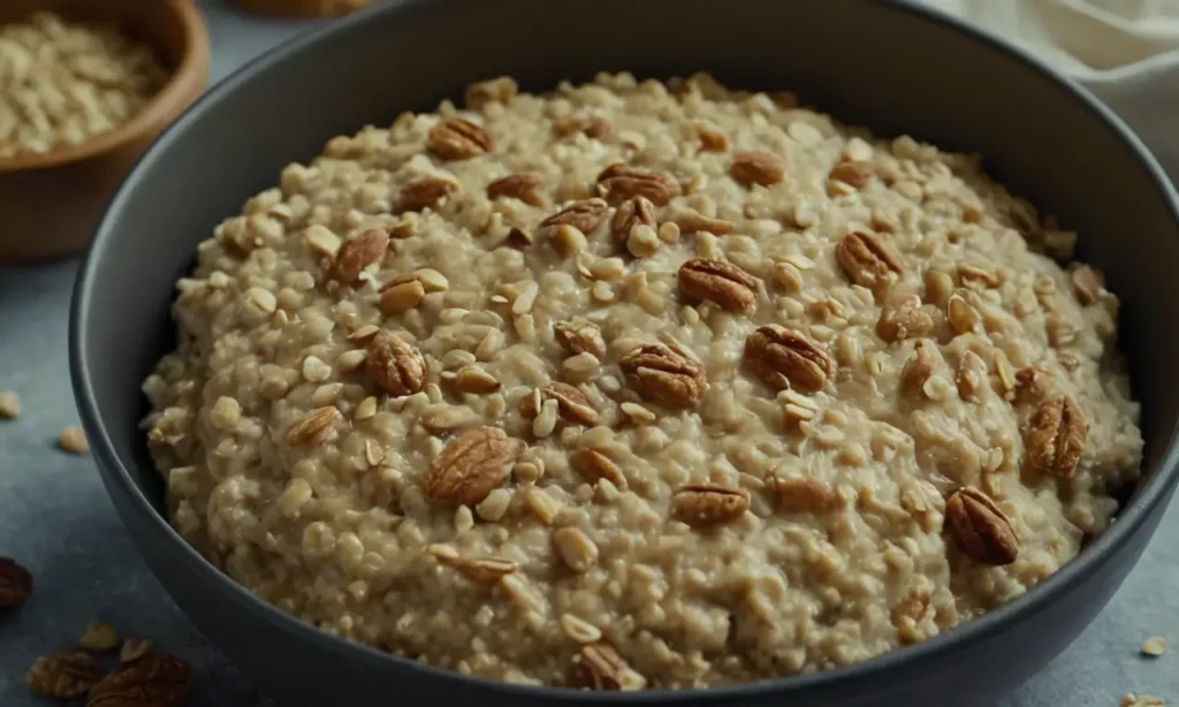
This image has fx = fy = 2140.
Let me know the depth of the point at <68, 569>.
Around 64.7 centimeters.

Can you tell how far the pecan half at pixel <472, 466> is from the camera?
Around 54.8 centimeters.

what depth is the point at <481, 139> at
That's 65.4 centimeters.

What's the range from the camera to the point at <192, 309>?
Somewhere near 62.8 centimeters.

How far from the camera would you say the point at <841, 562> is?
About 53.7 centimeters.

